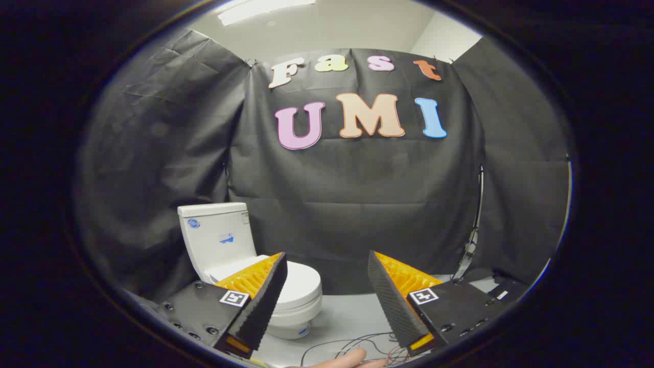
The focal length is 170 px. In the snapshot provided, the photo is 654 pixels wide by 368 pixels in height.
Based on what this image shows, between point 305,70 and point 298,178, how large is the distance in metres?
0.868

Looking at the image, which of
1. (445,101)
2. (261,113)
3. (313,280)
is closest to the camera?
(313,280)

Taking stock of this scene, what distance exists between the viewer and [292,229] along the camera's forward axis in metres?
0.893

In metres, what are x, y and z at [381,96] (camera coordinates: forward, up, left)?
(0.763, 0.596, -0.274)

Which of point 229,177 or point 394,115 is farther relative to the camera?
point 229,177

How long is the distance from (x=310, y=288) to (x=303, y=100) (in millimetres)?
1055

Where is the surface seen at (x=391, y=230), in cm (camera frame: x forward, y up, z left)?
(78.3, -22.8, -29.9)

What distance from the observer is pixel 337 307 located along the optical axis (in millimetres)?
699

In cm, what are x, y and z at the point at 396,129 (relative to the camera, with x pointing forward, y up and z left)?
(76.1, 35.9, -33.1)

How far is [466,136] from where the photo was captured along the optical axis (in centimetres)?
68.7

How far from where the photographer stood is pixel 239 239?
673 mm

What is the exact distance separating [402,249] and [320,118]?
0.918 metres

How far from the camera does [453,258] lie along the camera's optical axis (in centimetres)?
76.0

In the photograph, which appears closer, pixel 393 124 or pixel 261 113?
pixel 393 124

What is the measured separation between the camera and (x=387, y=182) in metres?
0.784

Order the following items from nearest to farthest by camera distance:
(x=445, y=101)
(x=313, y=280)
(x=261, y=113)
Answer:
1. (x=313, y=280)
2. (x=445, y=101)
3. (x=261, y=113)

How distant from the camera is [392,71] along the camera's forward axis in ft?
2.478

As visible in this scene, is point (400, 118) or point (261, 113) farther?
point (261, 113)

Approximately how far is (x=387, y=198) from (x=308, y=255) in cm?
55.2

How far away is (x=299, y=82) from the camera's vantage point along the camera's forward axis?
2.808ft

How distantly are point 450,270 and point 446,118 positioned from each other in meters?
1.086

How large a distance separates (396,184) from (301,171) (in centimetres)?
49.6

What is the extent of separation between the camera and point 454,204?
72.7 cm
